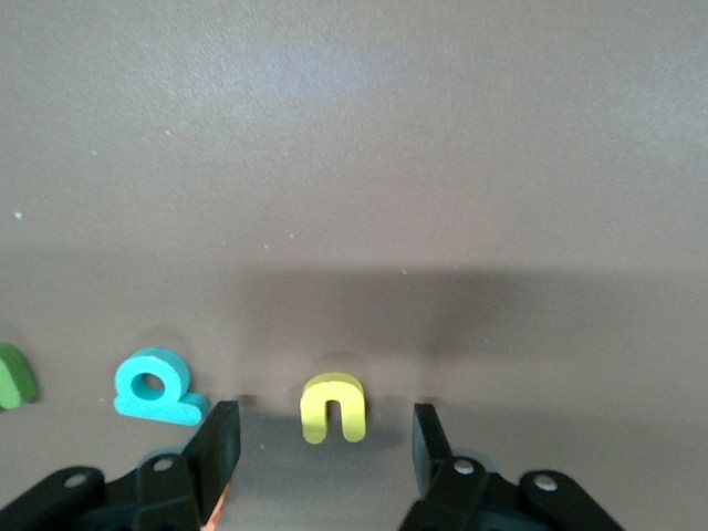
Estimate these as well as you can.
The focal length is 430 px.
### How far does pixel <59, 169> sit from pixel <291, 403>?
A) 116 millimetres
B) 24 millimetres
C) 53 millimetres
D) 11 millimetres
A

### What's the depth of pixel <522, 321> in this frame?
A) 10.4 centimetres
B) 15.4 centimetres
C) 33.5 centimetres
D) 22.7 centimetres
B

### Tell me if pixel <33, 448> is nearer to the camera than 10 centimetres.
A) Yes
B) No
B

